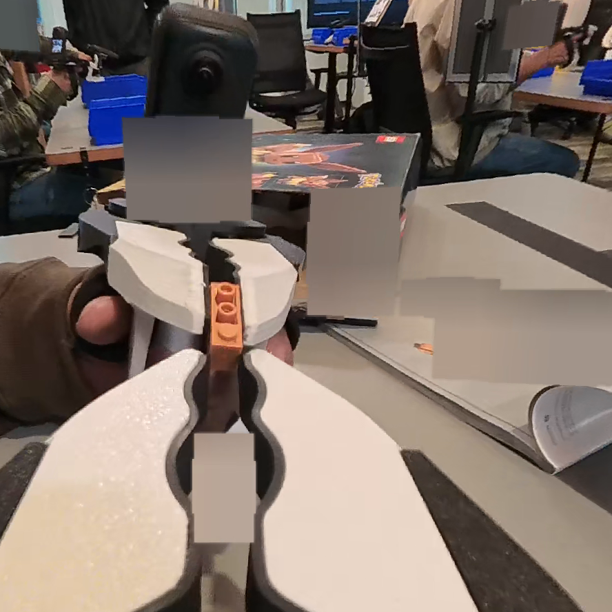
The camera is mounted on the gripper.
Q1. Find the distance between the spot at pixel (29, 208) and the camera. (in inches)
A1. Approximately 78.0 in.

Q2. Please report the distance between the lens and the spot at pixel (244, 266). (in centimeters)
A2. Approximately 18.6 cm.

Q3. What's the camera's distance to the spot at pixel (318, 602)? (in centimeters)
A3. Approximately 6.6 cm.

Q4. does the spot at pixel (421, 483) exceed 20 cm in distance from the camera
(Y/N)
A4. N.

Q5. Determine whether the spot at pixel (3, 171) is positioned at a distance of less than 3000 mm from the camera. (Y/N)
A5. Y.

